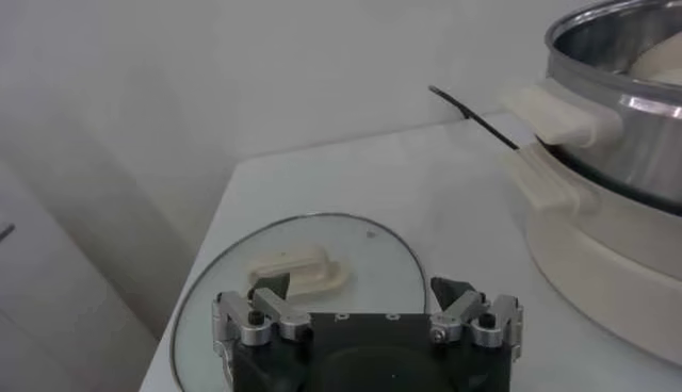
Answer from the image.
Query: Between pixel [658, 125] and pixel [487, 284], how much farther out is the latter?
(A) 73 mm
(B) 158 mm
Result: B
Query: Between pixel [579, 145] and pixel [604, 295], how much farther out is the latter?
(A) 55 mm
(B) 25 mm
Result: A
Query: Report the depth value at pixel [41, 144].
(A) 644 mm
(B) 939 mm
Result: A
